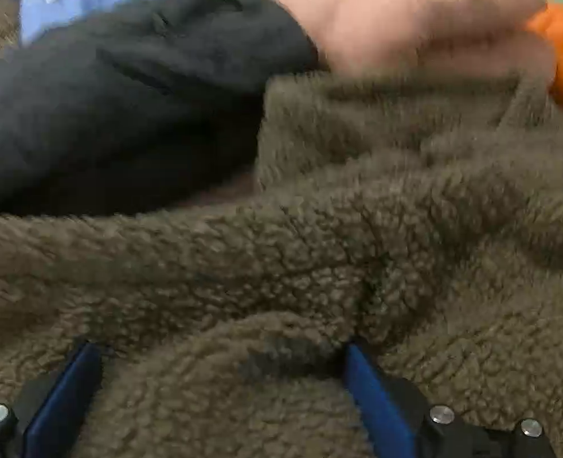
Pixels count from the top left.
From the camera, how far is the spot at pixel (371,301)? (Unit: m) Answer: 0.117 m
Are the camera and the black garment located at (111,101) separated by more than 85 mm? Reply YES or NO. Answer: YES
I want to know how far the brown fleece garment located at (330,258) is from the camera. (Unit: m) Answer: 0.118 m
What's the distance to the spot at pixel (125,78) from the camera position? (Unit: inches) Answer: 7.8 in
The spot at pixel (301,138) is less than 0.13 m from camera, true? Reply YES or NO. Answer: NO
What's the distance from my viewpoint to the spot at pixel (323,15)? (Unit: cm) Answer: 23.1 cm
